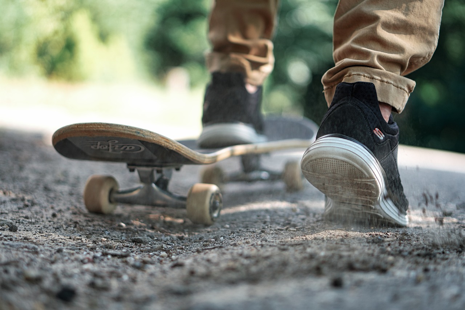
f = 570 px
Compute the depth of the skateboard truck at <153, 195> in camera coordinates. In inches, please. Approx. 34.5 inches
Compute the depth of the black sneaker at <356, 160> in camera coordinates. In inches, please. Approx. 25.9 inches
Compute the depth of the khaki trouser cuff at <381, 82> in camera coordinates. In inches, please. Approx. 27.5 inches
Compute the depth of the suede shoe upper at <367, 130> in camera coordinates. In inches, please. Approx. 26.9 inches
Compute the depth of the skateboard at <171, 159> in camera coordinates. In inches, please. Approx. 32.3 inches
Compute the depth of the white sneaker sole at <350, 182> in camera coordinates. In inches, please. Approx. 26.8 inches
